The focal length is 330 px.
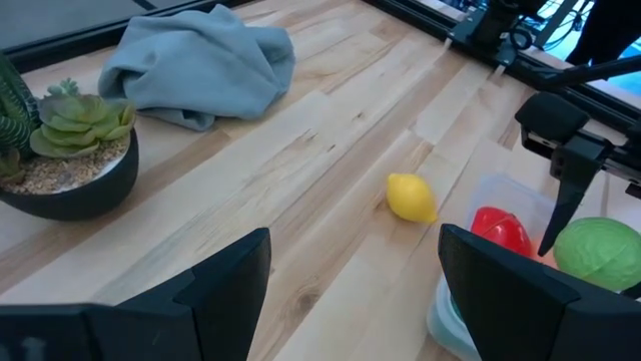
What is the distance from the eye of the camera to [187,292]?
0.208 feet

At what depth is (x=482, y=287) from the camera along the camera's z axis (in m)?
0.080

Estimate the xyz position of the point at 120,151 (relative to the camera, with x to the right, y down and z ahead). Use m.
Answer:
(-0.155, -0.024, 0.246)

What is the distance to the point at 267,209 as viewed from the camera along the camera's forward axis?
314mm

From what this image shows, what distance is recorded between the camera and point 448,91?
51.9 centimetres

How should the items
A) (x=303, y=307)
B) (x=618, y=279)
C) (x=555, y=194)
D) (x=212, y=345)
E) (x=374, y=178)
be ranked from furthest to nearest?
1. (x=555, y=194)
2. (x=374, y=178)
3. (x=303, y=307)
4. (x=618, y=279)
5. (x=212, y=345)

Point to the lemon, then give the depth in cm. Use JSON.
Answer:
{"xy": [411, 197], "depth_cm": 31.5}

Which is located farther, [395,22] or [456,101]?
[395,22]

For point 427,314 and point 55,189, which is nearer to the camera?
point 55,189

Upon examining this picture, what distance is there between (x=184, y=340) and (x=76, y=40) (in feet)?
1.536

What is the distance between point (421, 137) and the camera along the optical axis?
431mm

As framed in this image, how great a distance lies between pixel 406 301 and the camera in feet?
0.934

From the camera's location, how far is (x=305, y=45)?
0.515 m

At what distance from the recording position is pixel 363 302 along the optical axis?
0.906 ft

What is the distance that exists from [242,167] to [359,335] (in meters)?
0.195

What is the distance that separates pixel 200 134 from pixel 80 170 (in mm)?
140

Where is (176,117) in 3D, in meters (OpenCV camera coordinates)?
(-0.157, -0.070, 0.344)

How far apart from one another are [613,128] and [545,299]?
0.679 m
